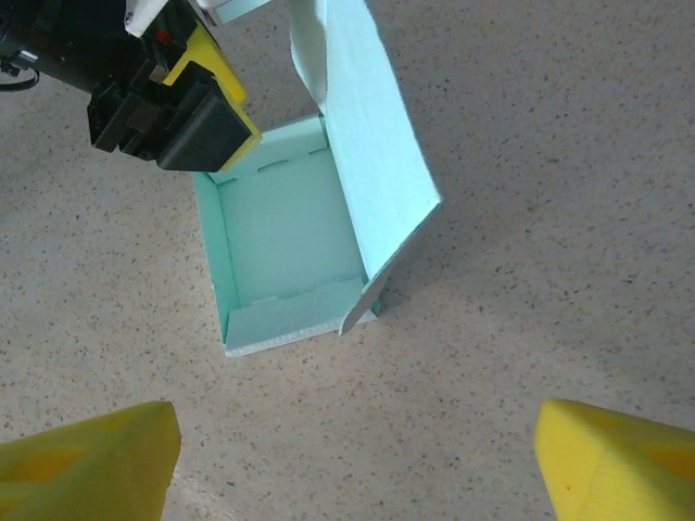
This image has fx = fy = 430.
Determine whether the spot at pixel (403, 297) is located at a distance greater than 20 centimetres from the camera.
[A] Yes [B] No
A

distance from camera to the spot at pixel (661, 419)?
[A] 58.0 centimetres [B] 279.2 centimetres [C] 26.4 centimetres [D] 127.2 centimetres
C

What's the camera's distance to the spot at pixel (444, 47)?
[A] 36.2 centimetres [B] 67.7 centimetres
A

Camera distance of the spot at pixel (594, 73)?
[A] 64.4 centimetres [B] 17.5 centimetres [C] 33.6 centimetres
C

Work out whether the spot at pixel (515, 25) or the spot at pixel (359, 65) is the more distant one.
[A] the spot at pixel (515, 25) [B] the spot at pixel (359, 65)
A

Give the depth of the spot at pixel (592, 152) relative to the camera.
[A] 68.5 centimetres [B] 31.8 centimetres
B

